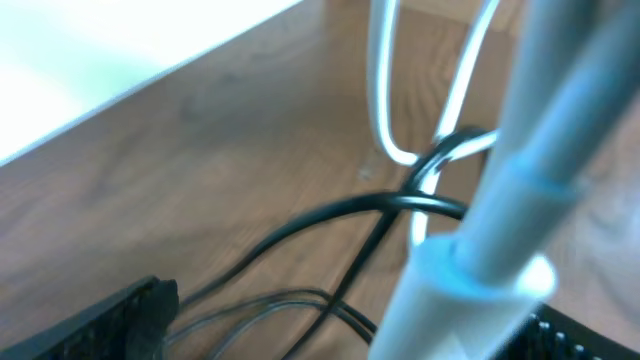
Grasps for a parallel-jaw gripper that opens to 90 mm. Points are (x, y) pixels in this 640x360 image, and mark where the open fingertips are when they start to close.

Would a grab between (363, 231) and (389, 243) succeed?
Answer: Yes

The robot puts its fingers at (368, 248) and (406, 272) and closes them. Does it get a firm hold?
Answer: No

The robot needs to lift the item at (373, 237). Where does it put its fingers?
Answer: [[355, 228], [393, 251]]

